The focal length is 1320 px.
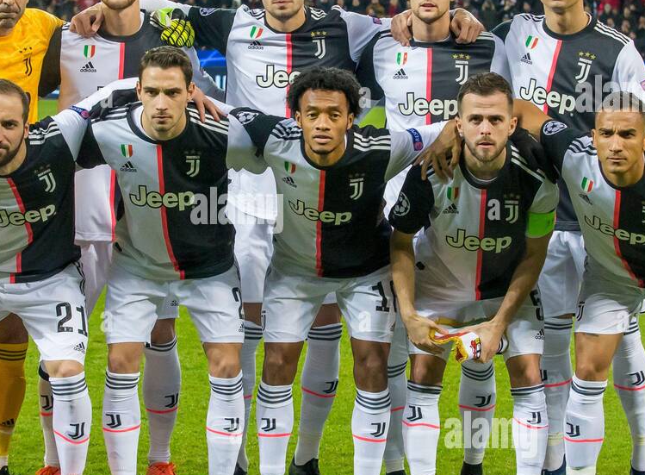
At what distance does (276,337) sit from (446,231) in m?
0.87

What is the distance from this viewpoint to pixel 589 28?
254 inches

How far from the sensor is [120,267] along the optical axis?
5.86 m

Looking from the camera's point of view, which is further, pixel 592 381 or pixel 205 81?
pixel 205 81

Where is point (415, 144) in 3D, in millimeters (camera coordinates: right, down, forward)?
(407, -408, 5828)

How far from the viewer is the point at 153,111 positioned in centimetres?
555

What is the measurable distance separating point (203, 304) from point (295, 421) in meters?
1.89

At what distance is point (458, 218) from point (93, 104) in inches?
66.6

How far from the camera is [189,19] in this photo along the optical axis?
22.3ft

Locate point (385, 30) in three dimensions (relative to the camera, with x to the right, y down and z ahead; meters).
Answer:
(0.31, -1.04, 6.66)

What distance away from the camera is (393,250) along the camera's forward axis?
5790 mm

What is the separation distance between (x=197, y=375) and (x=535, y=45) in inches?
127

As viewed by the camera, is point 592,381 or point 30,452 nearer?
point 592,381

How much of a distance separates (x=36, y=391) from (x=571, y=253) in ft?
12.0

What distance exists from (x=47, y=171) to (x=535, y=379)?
7.48 feet

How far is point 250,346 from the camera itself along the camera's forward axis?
638 cm

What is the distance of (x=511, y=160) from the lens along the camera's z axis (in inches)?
223

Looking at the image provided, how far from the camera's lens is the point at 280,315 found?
19.1 feet

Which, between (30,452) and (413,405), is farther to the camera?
(30,452)

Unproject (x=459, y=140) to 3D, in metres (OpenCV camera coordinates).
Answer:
(0.58, -0.41, 5.61)

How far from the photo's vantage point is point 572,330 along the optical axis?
635 centimetres
